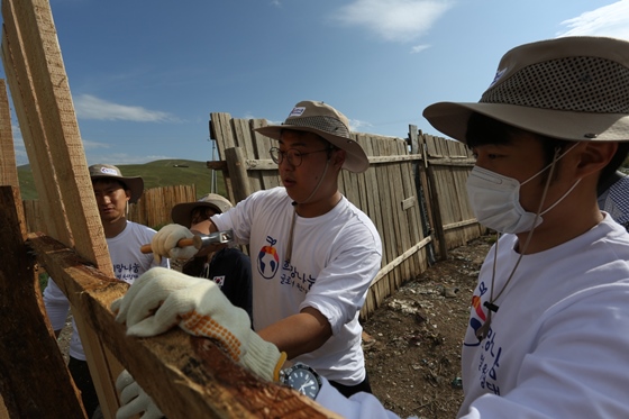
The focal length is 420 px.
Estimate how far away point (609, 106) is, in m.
0.671
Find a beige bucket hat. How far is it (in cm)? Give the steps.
Pixel: (325, 129)
Edges: (290, 114), (368, 160)
Apparent size = √((368 - 290)² + (160 - 114)²) = 91 px
Actual size ≈ 25.9 cm
Depth = focal length · actual size / apparent size = 420 · 25.9 / 91 = 119.5 cm
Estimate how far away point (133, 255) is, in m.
1.541
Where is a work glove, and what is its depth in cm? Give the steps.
Pixel: (194, 317)
Edges: (129, 288), (284, 357)
Apparent size = √((284 - 129)² + (357 - 288)²) = 170 px
Actual size ≈ 21.3 cm
Depth = focal length · actual size / apparent size = 420 · 21.3 / 170 = 52.6 cm
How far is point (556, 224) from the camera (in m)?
0.709
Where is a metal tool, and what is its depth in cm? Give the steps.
Pixel: (200, 240)
Edges: (139, 248), (233, 236)
Apparent size = √((233 - 139)² + (248 - 236)²) = 95 px
Actual size ≈ 24.4 cm
Depth = focal length · actual size / apparent size = 420 · 24.4 / 95 = 107.9 cm
